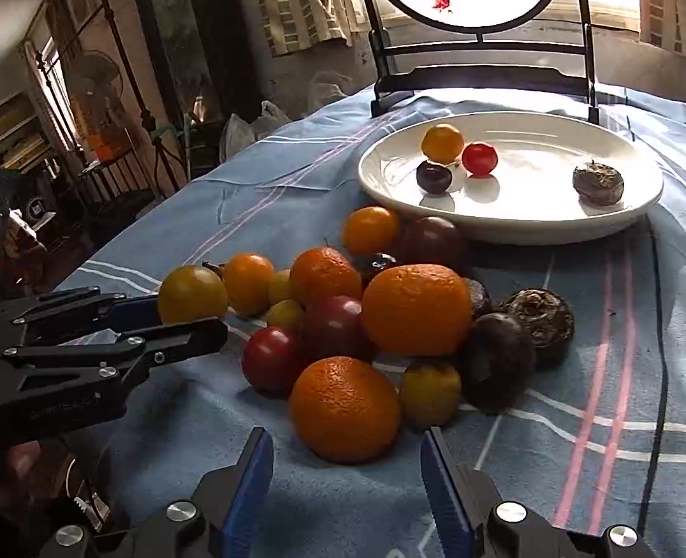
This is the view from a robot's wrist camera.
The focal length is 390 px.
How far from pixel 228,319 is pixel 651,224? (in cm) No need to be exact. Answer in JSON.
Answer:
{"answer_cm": 31}
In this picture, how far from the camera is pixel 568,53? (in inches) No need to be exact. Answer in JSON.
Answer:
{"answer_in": 18}
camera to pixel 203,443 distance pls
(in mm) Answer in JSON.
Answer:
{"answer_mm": 149}
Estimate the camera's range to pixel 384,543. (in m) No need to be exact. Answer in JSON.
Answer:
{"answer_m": 0.11}
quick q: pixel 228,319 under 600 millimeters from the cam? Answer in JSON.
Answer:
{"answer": true}
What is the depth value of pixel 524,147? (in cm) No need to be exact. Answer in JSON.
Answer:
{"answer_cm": 36}
